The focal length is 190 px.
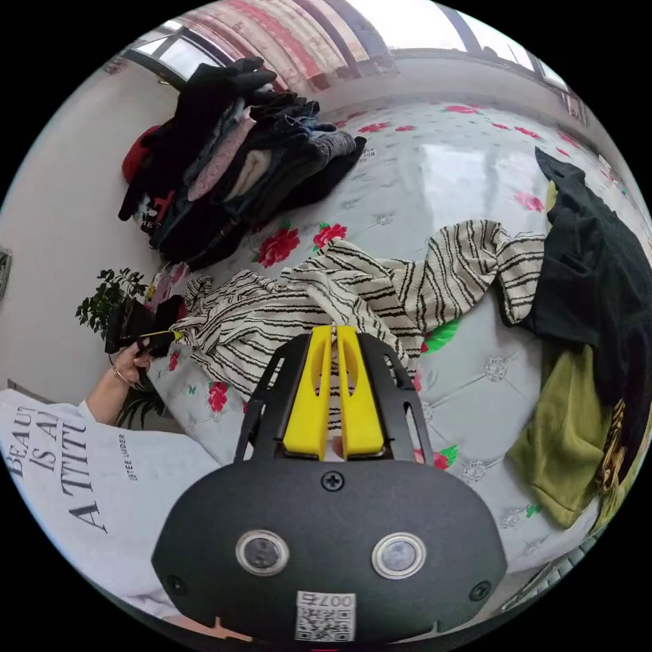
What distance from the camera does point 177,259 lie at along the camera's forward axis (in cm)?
61.8

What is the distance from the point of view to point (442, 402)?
7.88 inches

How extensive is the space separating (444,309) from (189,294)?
751 millimetres

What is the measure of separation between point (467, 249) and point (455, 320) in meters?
0.123

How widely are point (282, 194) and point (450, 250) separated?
0.429 meters

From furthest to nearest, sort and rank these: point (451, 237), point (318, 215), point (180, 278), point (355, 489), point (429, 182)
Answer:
point (180, 278) → point (318, 215) → point (429, 182) → point (451, 237) → point (355, 489)

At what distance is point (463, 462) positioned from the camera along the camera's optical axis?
0.521 feet

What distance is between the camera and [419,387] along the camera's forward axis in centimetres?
22.1

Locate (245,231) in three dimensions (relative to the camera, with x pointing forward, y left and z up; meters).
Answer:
(0.591, 0.279, 0.328)

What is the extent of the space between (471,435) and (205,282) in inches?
30.05

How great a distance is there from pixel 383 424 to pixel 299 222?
520 mm

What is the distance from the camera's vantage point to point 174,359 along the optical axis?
21.30 inches

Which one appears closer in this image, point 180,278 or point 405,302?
point 405,302

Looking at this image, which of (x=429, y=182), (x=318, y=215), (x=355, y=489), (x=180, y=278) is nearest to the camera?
(x=355, y=489)

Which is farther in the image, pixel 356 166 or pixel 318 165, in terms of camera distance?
pixel 356 166

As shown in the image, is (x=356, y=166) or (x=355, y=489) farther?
(x=356, y=166)

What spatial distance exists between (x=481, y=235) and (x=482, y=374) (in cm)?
21.8

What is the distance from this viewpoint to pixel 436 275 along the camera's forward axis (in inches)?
9.85

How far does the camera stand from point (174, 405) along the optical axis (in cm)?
45.8

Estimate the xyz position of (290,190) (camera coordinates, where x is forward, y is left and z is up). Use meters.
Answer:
(0.421, 0.090, 0.347)

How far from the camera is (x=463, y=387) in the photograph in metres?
0.194

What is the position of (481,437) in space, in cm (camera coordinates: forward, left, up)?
(16.1, -18.7, -13.1)

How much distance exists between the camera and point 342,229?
0.387 m
